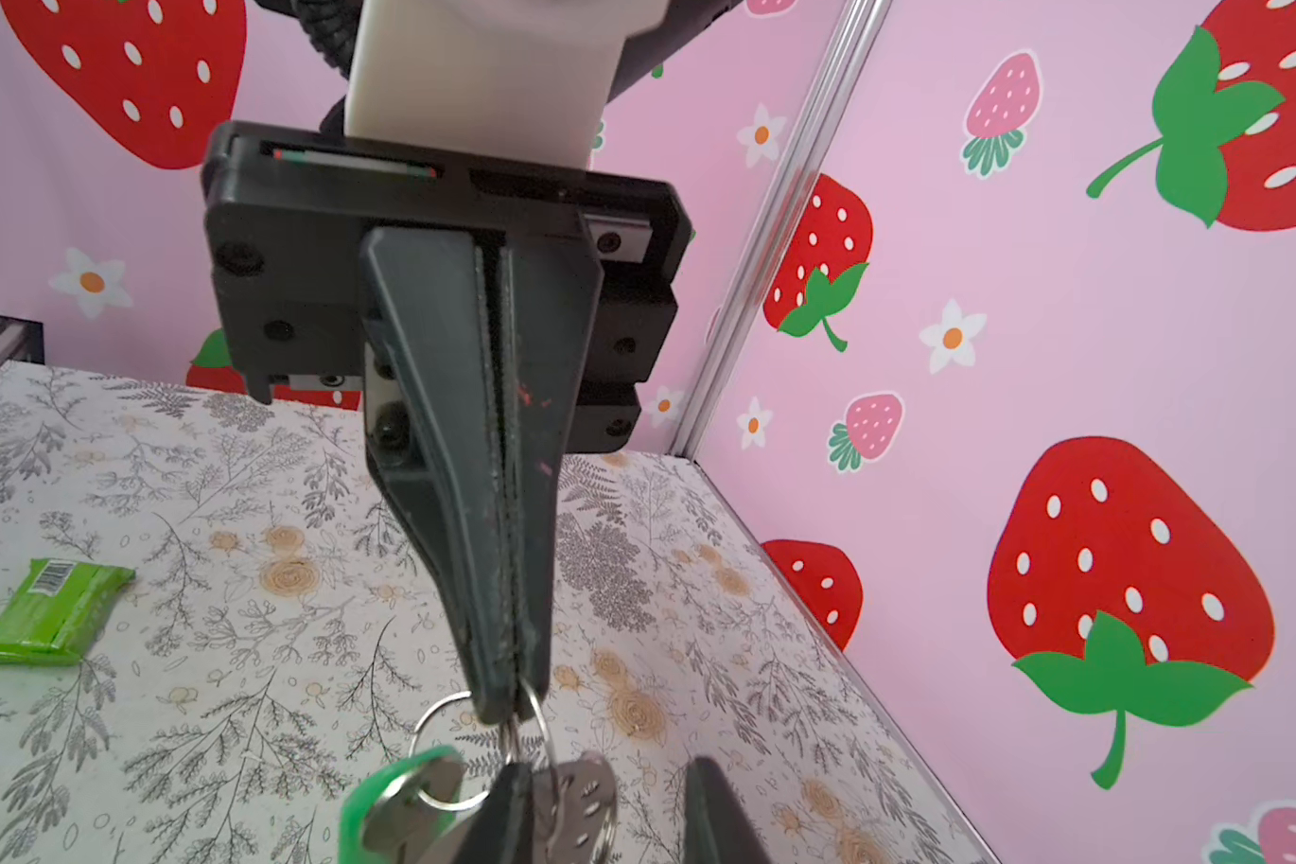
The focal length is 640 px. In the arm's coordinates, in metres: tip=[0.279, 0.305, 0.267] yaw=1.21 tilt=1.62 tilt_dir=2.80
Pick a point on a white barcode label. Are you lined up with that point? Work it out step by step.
White barcode label: pixel (54, 575)
Spot straight below the gripper: (600, 799)
Gap right in the picture ≈ -0.251 m
Gap up in the picture ≈ 0.251 m
Picture right, in the arm's axes = (cos(yaw), sin(yaw)) = (cos(1.21), sin(1.21)) = (0.353, 0.936)
Picture up, in the arm's axes = (-sin(yaw), cos(yaw)) = (-0.936, 0.353)
Move = gap right * picture right + gap up * picture up = -0.251 * (0.353, 0.936) + 0.251 * (-0.936, 0.353) = (-0.324, -0.146) m
Goal = tip + move = (0.279, 0.305) + (-0.324, -0.146) = (-0.045, 0.159) m
Length of the move = sqrt((-0.324)^2 + (-0.146)^2) = 0.355 m
Lined up (within 0.02 m)? 0.355 >= 0.02, so no
